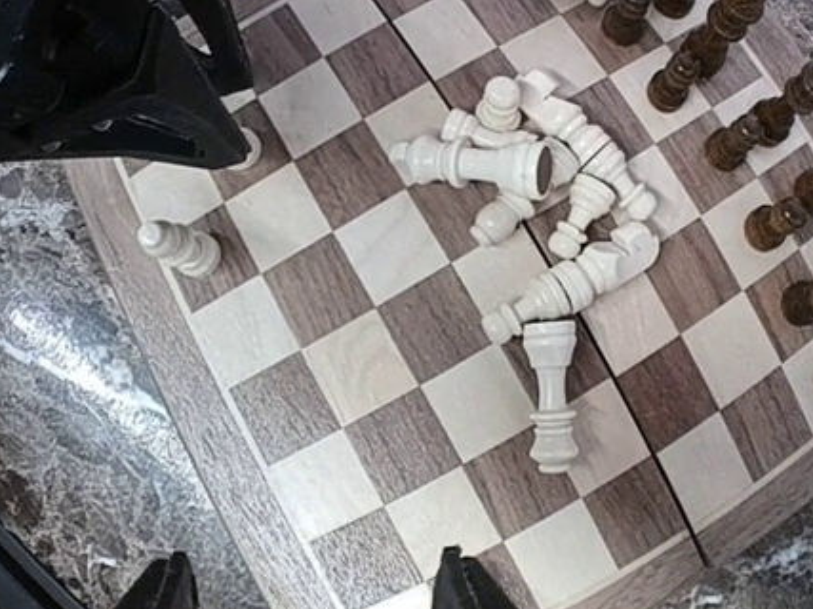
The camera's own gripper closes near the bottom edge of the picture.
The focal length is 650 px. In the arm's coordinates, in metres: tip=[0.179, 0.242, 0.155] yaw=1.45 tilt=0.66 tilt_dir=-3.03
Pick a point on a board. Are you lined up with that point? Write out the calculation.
Board: pixel (377, 413)
Going straight down, the gripper lands at: (380, 480)
Gap right in the picture ≈ 0.000 m
Gap up in the picture ≈ 0.023 m
Picture right, in the arm's axes = (cos(yaw), sin(yaw)) = (cos(1.45), sin(1.45)) = (0.121, 0.993)
Picture up, in the arm's axes = (-sin(yaw), cos(yaw)) = (-0.993, 0.121)
Move = gap right × picture right + gap up × picture up = 0.000 × (0.121, 0.993) + 0.023 × (-0.993, 0.121) = (-0.023, 0.003) m
Target = tip + move = (0.179, 0.242) + (-0.023, 0.003) = (0.156, 0.245) m
Distance to move = √((-0.023)² + 0.003²) = 0.023 m
Lined up (within 0.02 m)? 0.023 ≥ 0.02, so no
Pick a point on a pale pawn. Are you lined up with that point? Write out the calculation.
Pale pawn: pixel (183, 248)
Going straight down, the gripper lands at: (380, 480)
Gap right in the picture ≈ -0.060 m
Gap up in the picture ≈ 0.077 m
Picture right, in the arm's axes = (cos(yaw), sin(yaw)) = (cos(1.45), sin(1.45)) = (0.121, 0.993)
Picture up, in the arm's axes = (-sin(yaw), cos(yaw)) = (-0.993, 0.121)
Move = gap right × picture right + gap up × picture up = -0.060 × (0.121, 0.993) + 0.077 × (-0.993, 0.121) = (-0.084, -0.050) m
Target = tip + move = (0.179, 0.242) + (-0.084, -0.050) = (0.095, 0.192) m
Distance to move = √((-0.084)² + (-0.050)²) = 0.098 m
Lined up (within 0.02 m)? 0.098 ≥ 0.02, so no
